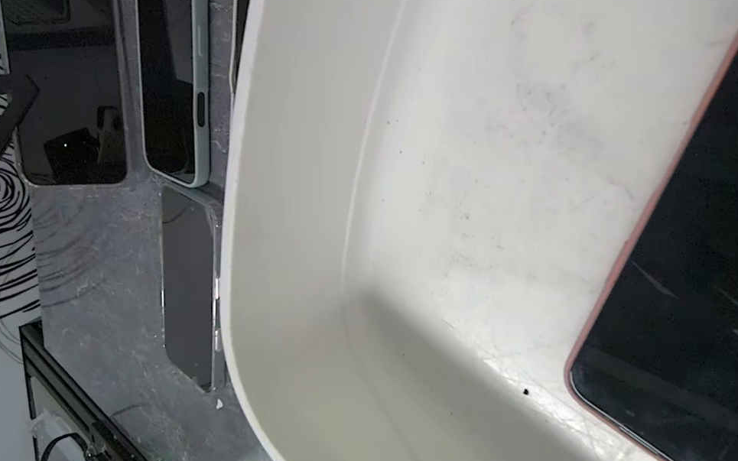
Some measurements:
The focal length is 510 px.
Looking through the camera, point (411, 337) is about 27.2 centimeters away.
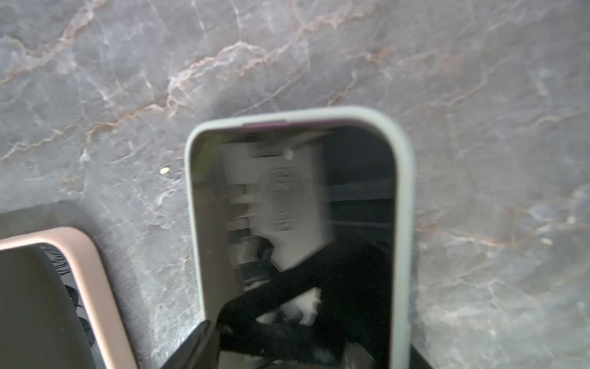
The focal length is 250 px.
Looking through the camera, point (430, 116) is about 8.0 centimeters away.
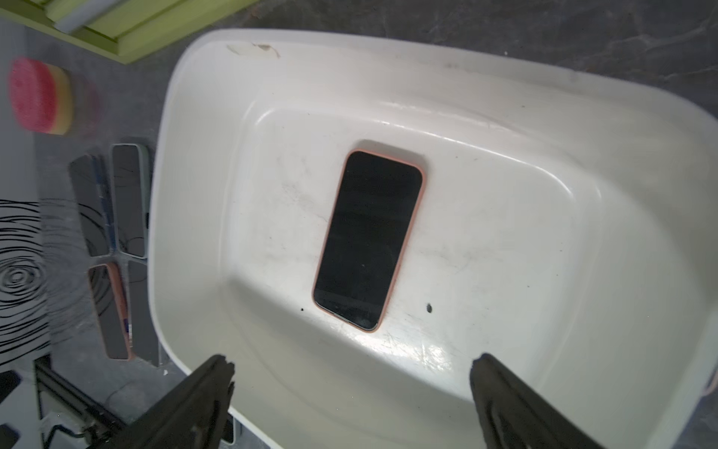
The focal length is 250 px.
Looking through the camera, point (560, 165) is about 16.8 centimeters away.
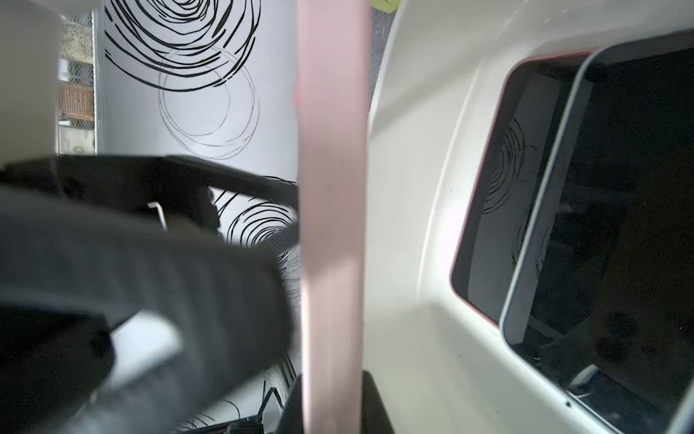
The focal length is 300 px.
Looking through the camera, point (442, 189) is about 23.7 centimeters away.
